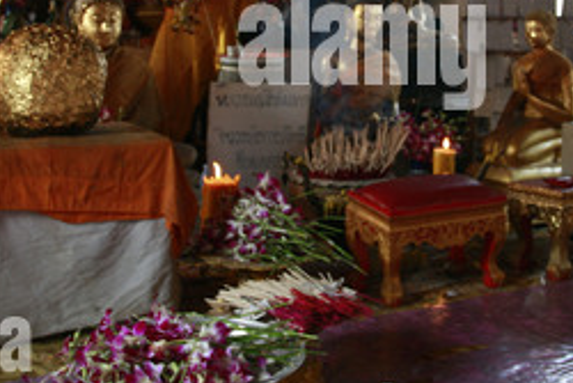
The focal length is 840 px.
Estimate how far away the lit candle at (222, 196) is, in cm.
390.4
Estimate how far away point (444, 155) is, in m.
4.492
